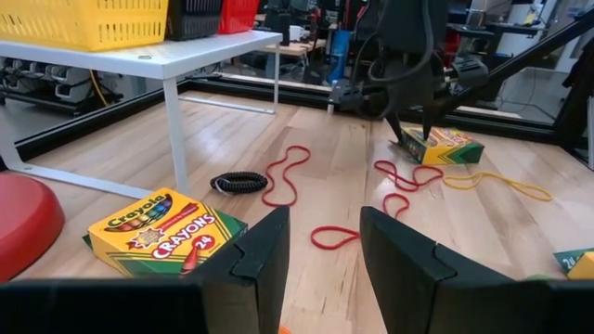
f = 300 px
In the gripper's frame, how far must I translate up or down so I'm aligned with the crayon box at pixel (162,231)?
0.065 meters down.
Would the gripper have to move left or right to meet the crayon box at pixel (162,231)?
Left.
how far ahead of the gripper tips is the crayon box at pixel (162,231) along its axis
0.098 meters.
